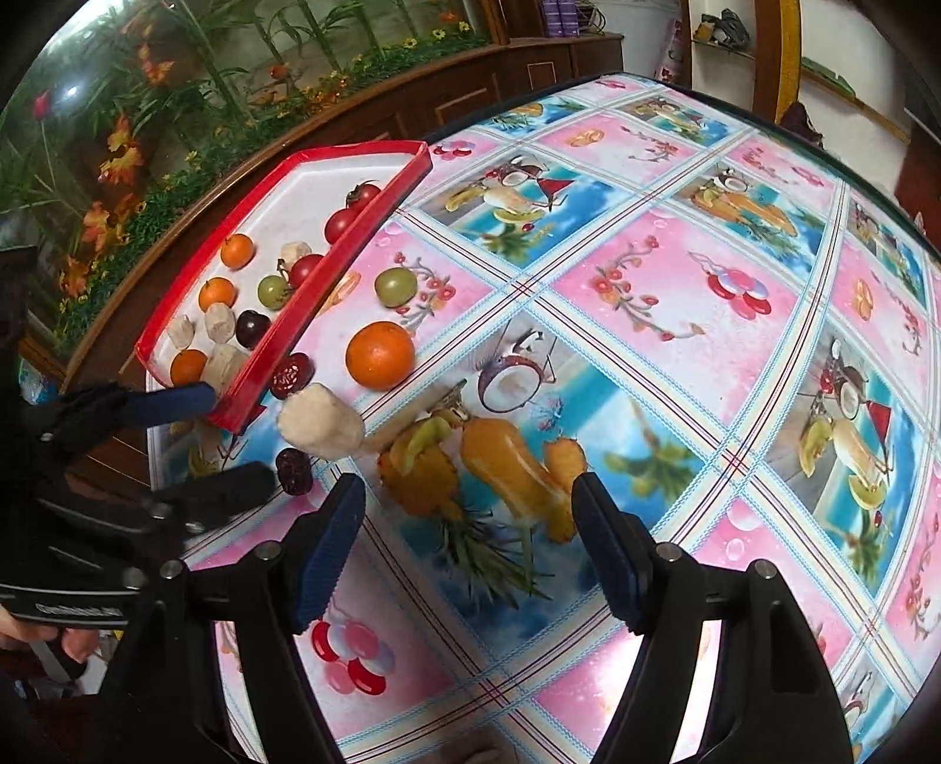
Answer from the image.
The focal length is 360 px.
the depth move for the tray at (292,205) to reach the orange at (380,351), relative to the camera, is closer
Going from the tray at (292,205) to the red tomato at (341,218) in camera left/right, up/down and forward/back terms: 9 cm to the right, 7 cm down and 8 cm back.
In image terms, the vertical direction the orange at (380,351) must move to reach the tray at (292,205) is up.
